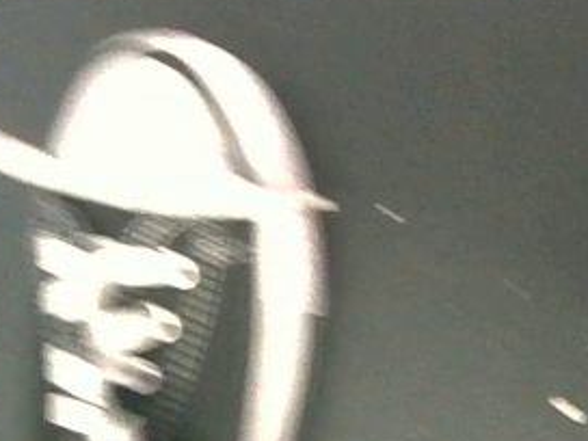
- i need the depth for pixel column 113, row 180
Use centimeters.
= 26.8
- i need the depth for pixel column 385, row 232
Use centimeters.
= 26.0
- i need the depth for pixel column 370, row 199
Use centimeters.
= 26.5
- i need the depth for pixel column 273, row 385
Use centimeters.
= 24.3
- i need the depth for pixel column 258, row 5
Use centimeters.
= 30.8
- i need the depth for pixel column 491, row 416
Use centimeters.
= 22.9
